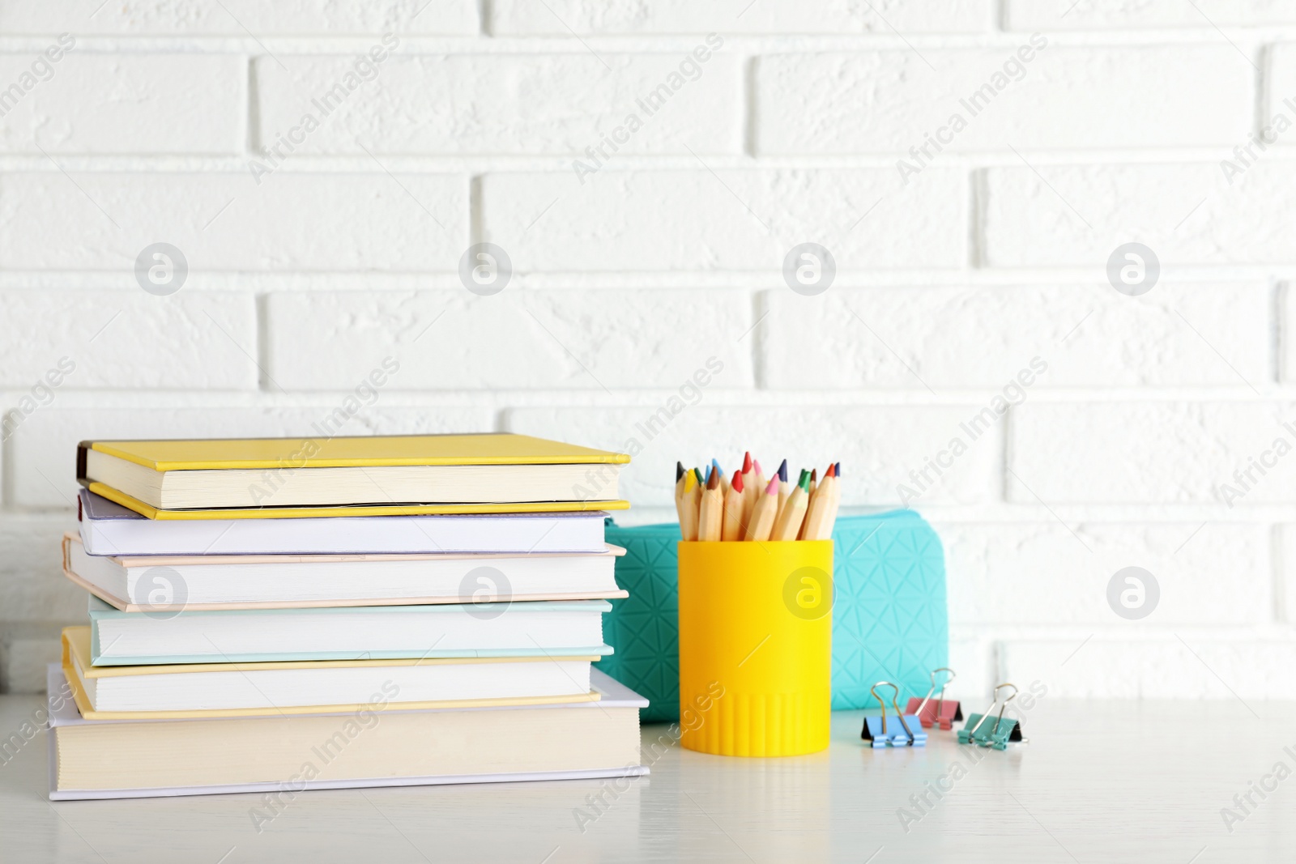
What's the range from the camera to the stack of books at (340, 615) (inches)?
Roughly 29.5 inches.

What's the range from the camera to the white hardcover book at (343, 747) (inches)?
Roughly 29.6 inches.

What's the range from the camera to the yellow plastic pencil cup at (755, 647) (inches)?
Roughly 32.0 inches.

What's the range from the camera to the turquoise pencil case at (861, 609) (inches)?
Roughly 36.6 inches.

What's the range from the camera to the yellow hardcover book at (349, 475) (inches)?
Roughly 29.2 inches.

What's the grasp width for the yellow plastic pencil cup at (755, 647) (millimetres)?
Around 65 millimetres across.

